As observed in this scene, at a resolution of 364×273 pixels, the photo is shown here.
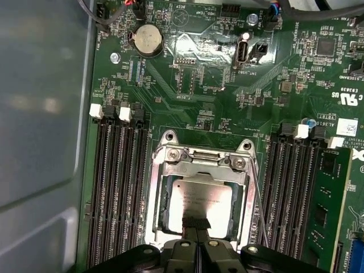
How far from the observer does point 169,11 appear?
16.0cm

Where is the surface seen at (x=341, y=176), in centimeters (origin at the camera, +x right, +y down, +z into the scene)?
(9.2, 2.1, 12.8)

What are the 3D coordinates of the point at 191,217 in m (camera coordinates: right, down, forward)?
(0.007, 0.055, 0.157)

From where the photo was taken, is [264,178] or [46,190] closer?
[46,190]

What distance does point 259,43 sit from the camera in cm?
14.6

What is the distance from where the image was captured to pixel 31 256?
0.13 m

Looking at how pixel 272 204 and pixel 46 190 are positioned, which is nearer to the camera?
pixel 46 190

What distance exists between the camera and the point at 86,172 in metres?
0.17

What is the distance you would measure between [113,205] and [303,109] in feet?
0.51

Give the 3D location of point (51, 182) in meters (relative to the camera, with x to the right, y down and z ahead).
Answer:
(-0.081, 0.027, 0.139)

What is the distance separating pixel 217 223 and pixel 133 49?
0.14m

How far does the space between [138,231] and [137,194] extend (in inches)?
1.15

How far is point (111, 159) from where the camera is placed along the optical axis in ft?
0.54

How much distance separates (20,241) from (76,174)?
5.5 centimetres

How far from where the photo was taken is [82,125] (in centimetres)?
16.3

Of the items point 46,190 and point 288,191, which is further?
point 288,191

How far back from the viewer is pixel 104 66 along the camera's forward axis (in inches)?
6.52

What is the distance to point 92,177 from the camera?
16.9cm

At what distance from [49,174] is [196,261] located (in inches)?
3.95

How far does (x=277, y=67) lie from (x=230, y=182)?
0.287 feet

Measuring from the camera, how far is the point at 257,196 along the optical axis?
0.16 meters
